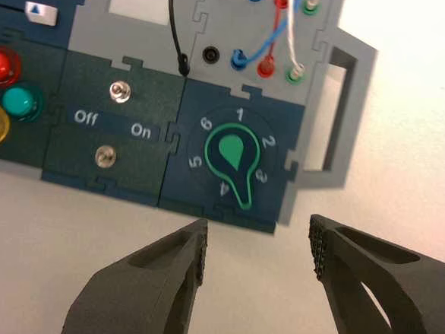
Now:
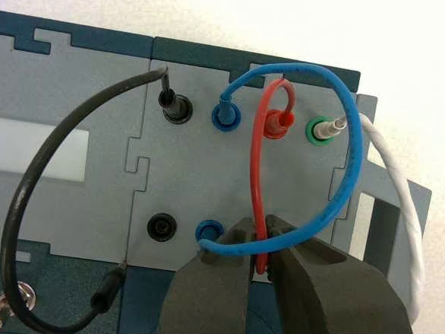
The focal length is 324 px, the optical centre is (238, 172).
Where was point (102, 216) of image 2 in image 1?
[176, 46]
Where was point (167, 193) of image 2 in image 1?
[216, 36]
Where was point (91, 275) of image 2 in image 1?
[165, 83]
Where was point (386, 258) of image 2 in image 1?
[347, 93]
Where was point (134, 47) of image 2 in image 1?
out of view
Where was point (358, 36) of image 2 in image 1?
out of view
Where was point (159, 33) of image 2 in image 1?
out of view
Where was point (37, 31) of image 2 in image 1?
out of view
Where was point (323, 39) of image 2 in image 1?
out of view
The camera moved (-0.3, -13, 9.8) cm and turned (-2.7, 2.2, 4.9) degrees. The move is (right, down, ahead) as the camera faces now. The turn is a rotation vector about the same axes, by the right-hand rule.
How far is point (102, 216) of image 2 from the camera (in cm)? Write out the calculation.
Match in image 1: (176, 46)
Lens distortion: small
Corrected for the turn = (176, 46) rotated by (2.7, -2.2, -4.9) degrees = (150, 33)
Disparity in y = 33 - 216 = -183 px
Pixels from centre = 33 - 172 = -139 px
Depth = (focal length * move down - pixels from centre * move ahead) / disparity = (324 * (-13) - (-139) * 9.8) / (-183) = (-4212 - (-1362.2)) / (-183) = -2849.8 / (-183) = 15.6 cm
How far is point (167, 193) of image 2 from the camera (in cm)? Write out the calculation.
Match in image 1: (216, 36)
Lens distortion: small
Corrected for the turn = (216, 36) rotated by (2.7, -2.2, -4.9) degrees = (190, 20)
Disparity in y = 20 - 193 = -173 px
Pixels from centre = 20 - 172 = -152 px
Depth = (focal length * move down - pixels from centre * move ahead) / disparity = (324 * (-13) - (-152) * 9.8) / (-173) = (-4212 - (-1489.6)) / (-173) = -2722.4 / (-173) = 15.7 cm
